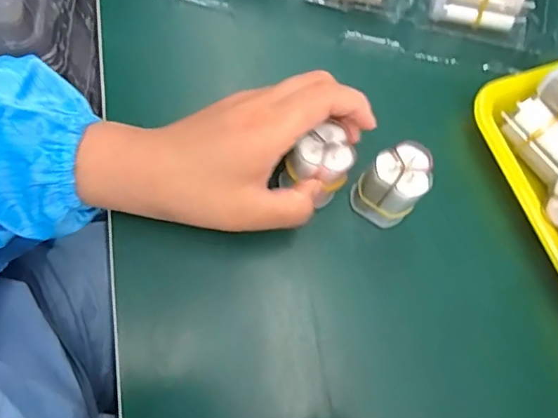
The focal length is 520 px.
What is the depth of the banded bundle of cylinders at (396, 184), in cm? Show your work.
Endpoints: (423, 146), (365, 219)
Physical size ≈ 6.0 cm
Size in pixels = √((423 - 365)² + (219 - 146)²) = 93 px
Depth = focal length × physical size / size in pixels = 520 × 6.0 / 93 = 33.5 cm
